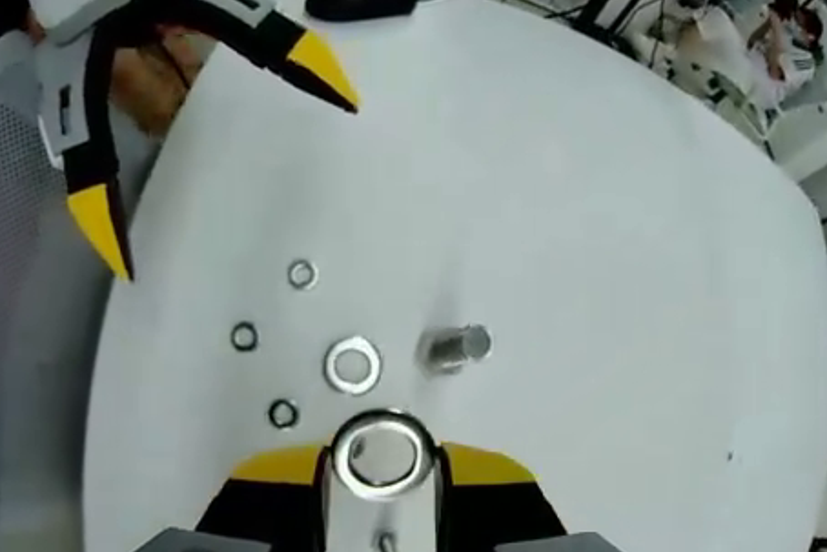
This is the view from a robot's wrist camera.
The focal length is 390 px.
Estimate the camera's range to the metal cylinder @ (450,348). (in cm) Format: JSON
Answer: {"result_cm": 19.6}
